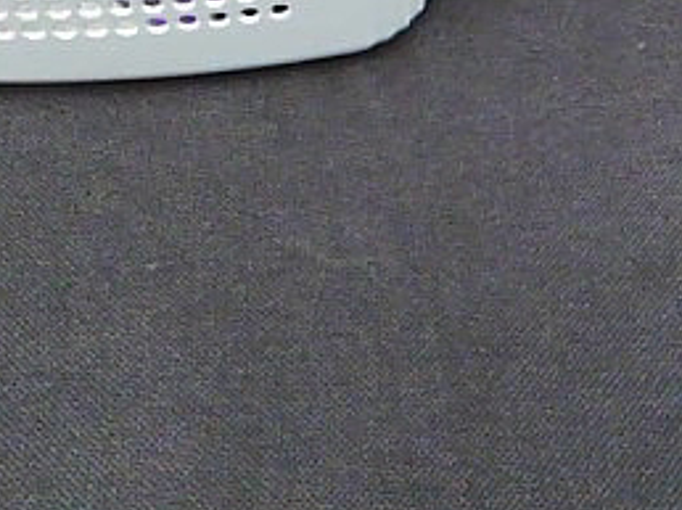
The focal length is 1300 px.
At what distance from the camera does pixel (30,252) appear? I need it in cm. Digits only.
41.5
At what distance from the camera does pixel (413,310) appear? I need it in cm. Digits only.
39.6
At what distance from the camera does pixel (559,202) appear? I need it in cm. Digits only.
41.2
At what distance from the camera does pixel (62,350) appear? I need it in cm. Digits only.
39.6
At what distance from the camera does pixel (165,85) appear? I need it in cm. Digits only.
44.5
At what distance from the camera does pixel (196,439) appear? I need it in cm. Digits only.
37.9
